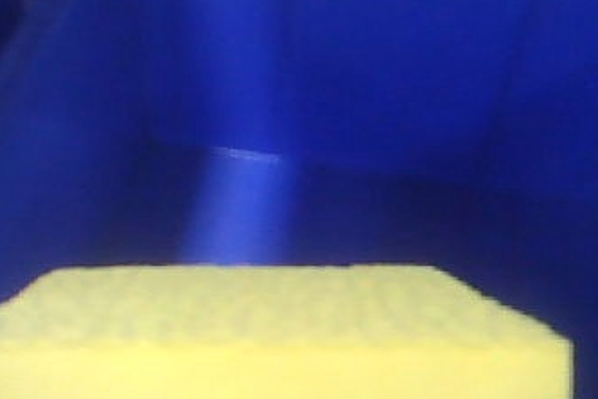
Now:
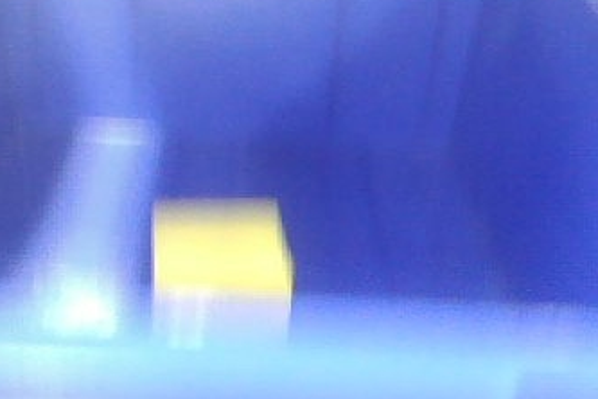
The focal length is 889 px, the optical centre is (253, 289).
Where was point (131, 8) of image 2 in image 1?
[280, 42]
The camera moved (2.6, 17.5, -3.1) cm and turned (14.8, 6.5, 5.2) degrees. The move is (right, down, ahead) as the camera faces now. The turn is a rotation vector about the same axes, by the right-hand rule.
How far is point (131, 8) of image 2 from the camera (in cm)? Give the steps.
In image 1: (280, 42)
Lens distortion: small
Corrected for the turn = (280, 42) rotated by (-14.8, -6.5, -5.2) degrees = (168, 280)
Disparity in y = 280 - 8 = 272 px
Pixels from centre = 280 - 289 = -9 px
Depth = (focal length × move down - pixels from centre × move ahead) / disparity = (889 × 17.5 - (-9) × (-3.1)) / 272 = (15557.5 - 27.9) / 272 = 15529.6 / 272 = 57.1 cm
